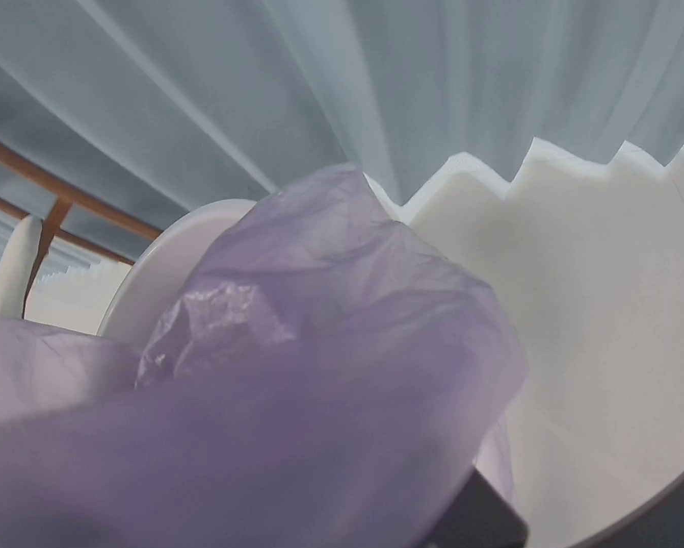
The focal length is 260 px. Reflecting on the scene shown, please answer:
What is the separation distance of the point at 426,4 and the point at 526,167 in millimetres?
383

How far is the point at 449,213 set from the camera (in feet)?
1.545

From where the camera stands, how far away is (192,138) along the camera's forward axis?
38.3cm

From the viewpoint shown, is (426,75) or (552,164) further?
(552,164)

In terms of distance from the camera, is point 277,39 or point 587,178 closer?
point 277,39

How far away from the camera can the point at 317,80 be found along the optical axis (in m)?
0.318

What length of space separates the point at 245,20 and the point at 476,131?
0.396 meters

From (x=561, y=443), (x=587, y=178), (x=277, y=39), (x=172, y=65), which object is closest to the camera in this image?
(x=172, y=65)

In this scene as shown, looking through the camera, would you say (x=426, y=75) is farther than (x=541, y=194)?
No

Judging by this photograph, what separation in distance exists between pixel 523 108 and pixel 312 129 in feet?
1.060

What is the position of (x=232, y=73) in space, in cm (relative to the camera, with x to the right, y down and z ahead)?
(-14.0, -23.9, 25.5)

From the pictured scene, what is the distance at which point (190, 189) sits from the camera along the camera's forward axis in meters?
0.438

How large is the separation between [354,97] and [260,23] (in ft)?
0.514

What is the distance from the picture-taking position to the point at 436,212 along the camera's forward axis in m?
0.482

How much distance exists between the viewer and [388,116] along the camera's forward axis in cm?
28.2

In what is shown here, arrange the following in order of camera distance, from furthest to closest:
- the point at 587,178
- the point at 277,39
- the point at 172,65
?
the point at 587,178
the point at 277,39
the point at 172,65

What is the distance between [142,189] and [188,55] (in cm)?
37.6

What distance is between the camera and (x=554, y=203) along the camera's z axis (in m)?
0.394

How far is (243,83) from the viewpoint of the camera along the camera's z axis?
27.3 centimetres

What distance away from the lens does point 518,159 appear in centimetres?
35.3

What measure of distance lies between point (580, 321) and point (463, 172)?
358 millimetres

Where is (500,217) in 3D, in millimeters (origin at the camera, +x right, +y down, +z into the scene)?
(296, -100, 432)

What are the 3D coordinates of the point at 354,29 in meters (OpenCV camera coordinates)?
(0.007, -0.214, 0.173)
